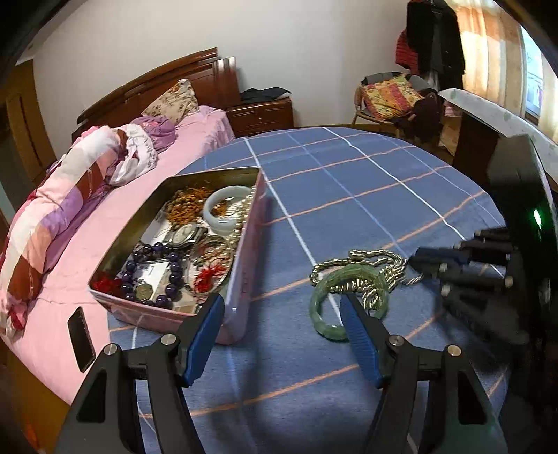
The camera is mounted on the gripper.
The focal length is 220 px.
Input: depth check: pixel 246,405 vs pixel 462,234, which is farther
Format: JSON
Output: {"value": "pixel 462,234"}
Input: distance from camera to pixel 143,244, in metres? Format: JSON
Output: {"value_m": 0.227}
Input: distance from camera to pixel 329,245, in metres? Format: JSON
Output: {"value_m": 0.217}
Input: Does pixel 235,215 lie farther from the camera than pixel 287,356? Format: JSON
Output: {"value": true}
